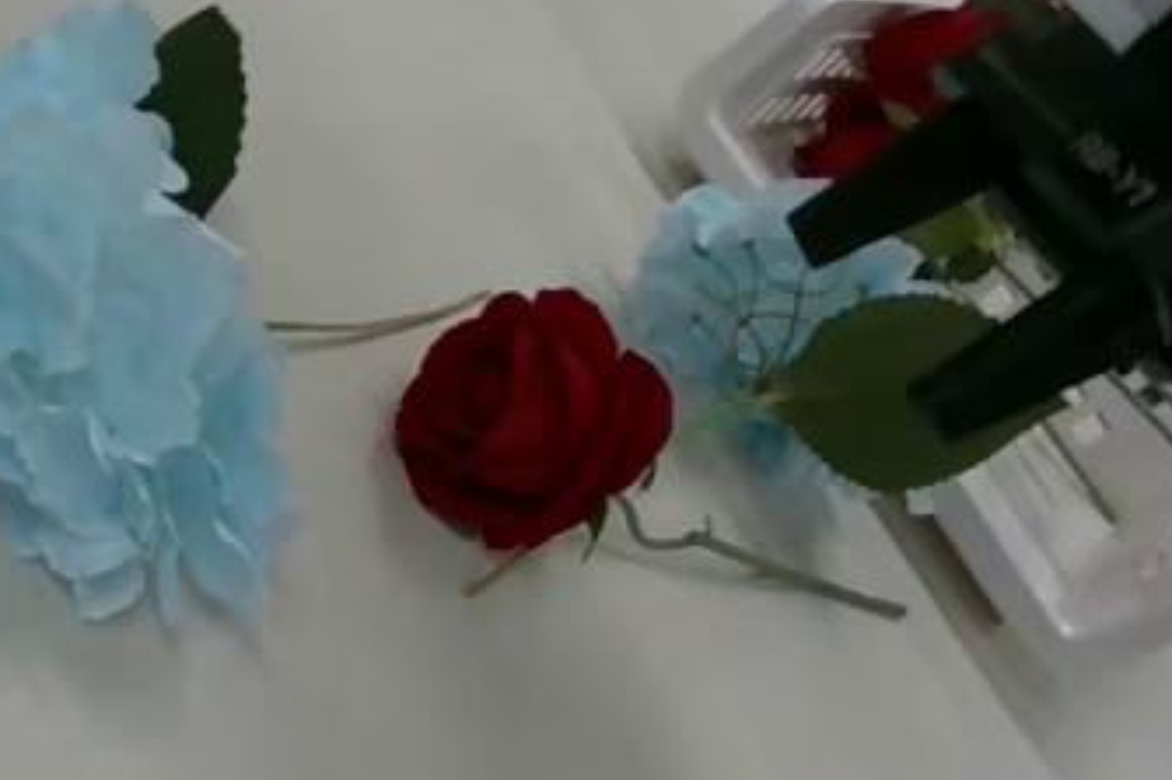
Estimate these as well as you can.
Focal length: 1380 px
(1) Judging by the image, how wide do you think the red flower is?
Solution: roughly 86 mm
